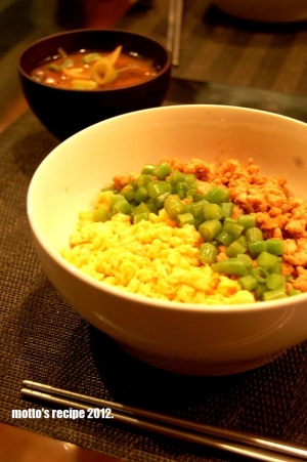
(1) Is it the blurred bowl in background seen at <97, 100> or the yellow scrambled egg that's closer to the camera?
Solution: the yellow scrambled egg
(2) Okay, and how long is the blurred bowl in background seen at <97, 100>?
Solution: 106 mm
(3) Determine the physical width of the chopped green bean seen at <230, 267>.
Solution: 9 mm
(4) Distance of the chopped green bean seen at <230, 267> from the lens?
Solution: 390 mm
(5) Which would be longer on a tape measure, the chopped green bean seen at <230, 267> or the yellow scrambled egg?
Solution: the yellow scrambled egg
